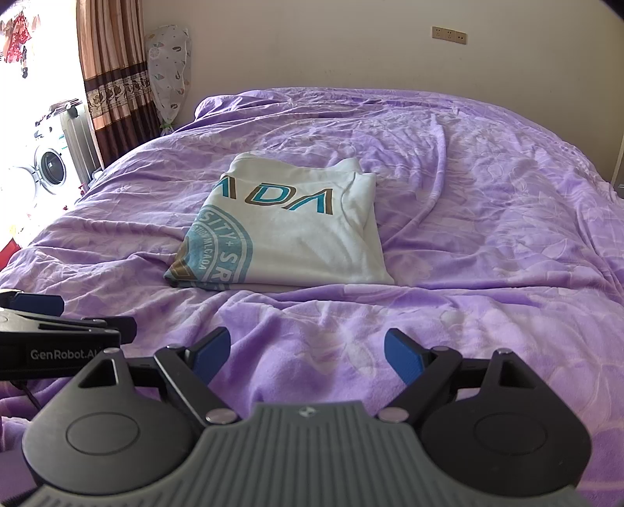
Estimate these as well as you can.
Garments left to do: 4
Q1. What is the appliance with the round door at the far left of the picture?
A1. A washing machine

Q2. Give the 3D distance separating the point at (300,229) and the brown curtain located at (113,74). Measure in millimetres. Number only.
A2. 1755

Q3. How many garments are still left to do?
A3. There are 4 garments left to do.

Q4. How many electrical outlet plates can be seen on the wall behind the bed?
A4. Just one

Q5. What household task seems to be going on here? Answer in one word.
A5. Folding

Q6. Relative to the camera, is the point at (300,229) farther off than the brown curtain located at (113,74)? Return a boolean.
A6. false

